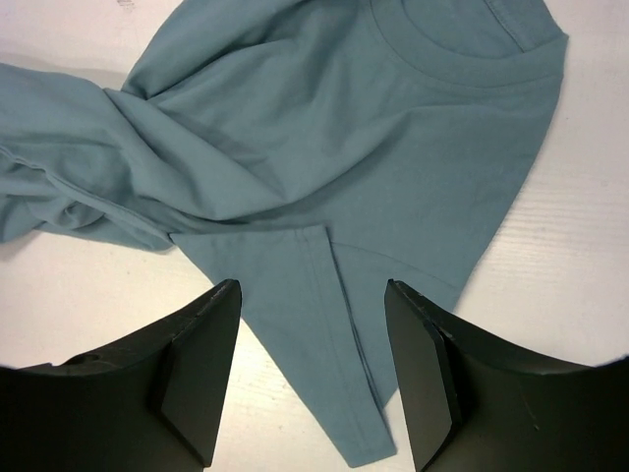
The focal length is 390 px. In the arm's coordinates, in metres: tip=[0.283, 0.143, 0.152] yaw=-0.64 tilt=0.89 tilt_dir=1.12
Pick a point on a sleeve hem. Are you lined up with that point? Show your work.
Sleeve hem: pixel (324, 296)
Where the gripper would land if lowered straight down: (360, 263)
Offset right in the image ≈ -0.028 m
Offset up in the image ≈ -0.026 m
Image right, in the arm's axes = (cos(yaw), sin(yaw)) = (cos(-0.64), sin(-0.64)) = (0.802, -0.597)
Image up, in the arm's axes = (-sin(yaw), cos(yaw)) = (0.597, 0.802)
Move = offset right × image right + offset up × image up = -0.028 × (0.802, -0.597) + (-0.026) × (0.597, 0.802) = (-0.038, -0.004) m
Target = tip + move = (0.283, 0.143) + (-0.038, -0.004) = (0.245, 0.139) m
Length of the move = √((-0.038)² + (-0.004)²) = 0.038 m
Lined up (within 0.02 m)? 0.038 ≥ 0.02, so no
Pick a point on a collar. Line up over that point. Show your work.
Collar: pixel (462, 69)
Where the gripper would land if lowered straight down: (360, 263)
Offset right in the image ≈ 0.076 m
Offset up in the image ≈ 0.141 m
Image right, in the arm's axes = (cos(yaw), sin(yaw)) = (cos(-0.64), sin(-0.64)) = (0.802, -0.597)
Image up, in the arm's axes = (-sin(yaw), cos(yaw)) = (0.597, 0.802)
Move = offset right × image right + offset up × image up = 0.076 × (0.802, -0.597) + 0.141 × (0.597, 0.802) = (0.145, 0.068) m
Target = tip + move = (0.283, 0.143) + (0.145, 0.068) = (0.428, 0.211) m
Length of the move = √(0.145² + 0.068²) = 0.160 m
Lined up before the move (within 0.02 m)? 0.160 ≥ 0.02, so no
